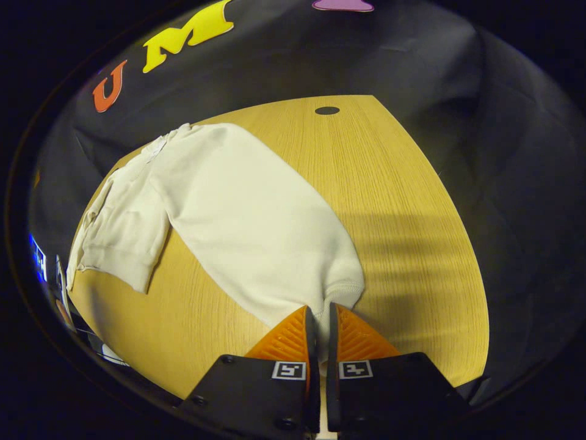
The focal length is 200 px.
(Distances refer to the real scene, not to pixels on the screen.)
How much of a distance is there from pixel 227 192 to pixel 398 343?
0.268 m

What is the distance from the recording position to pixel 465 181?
437 millimetres

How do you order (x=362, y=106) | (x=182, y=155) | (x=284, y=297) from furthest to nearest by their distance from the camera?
(x=362, y=106) > (x=182, y=155) > (x=284, y=297)

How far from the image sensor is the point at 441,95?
0.326m

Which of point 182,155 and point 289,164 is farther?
point 182,155

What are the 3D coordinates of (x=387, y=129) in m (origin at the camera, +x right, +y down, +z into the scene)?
(0.163, -0.188, 0.290)

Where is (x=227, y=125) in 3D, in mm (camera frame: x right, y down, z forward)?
(-154, -238, 379)

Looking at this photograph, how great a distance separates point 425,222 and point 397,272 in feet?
0.235

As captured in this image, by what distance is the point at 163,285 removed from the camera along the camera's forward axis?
195 mm

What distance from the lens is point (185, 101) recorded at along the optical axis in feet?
1.521

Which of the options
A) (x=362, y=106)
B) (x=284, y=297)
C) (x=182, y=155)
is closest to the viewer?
(x=284, y=297)

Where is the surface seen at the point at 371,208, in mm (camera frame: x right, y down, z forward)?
(83, -15, 195)

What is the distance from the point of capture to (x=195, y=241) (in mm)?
211

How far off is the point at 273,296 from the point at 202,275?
9.0 centimetres

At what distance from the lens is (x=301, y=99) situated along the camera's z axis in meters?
0.461

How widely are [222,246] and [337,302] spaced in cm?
13.2

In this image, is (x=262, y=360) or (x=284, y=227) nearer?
(x=262, y=360)

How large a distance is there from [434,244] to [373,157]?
0.525ft

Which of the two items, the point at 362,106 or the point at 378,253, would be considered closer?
the point at 378,253

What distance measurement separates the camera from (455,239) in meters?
0.150

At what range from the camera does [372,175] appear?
0.224 m

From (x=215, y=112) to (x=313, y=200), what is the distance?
57.0 cm

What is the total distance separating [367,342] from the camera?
0.078 metres
